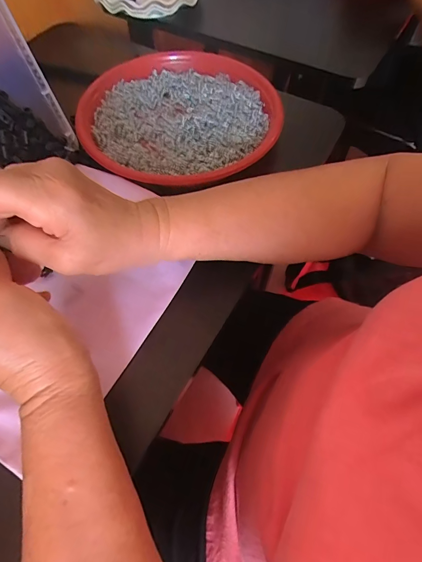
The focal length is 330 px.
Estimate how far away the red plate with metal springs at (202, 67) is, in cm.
39.6
